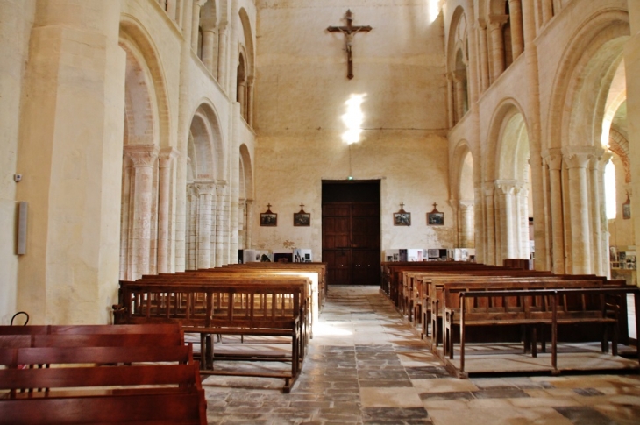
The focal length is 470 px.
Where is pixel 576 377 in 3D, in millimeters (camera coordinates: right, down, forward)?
(2501, 1608, 4559)

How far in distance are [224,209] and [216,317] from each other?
837 cm

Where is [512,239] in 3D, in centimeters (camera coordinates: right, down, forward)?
(541, 76, 1314)

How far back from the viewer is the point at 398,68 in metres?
18.2

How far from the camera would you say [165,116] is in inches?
360

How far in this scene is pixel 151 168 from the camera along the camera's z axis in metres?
8.94

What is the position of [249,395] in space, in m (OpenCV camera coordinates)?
(-0.63, 1.63, 4.15)

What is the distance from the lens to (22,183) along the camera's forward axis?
179 inches

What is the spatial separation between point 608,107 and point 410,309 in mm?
8319

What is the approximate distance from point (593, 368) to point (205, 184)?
407 inches

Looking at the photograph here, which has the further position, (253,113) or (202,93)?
(253,113)

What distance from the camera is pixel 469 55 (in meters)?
14.4

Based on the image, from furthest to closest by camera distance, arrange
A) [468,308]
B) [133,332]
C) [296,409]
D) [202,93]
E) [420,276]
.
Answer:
1. [202,93]
2. [420,276]
3. [468,308]
4. [296,409]
5. [133,332]

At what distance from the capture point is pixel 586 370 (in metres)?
4.66

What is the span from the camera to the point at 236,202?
13695 millimetres

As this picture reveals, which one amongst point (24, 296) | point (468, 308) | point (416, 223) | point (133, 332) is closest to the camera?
point (133, 332)

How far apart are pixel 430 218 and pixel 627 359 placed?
12.5 meters

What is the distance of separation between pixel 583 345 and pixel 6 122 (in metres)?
6.97

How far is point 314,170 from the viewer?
17828mm

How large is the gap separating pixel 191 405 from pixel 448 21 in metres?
18.0

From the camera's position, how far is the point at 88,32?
16.1ft

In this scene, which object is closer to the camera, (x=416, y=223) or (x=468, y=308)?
(x=468, y=308)

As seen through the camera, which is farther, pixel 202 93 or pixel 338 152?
pixel 338 152
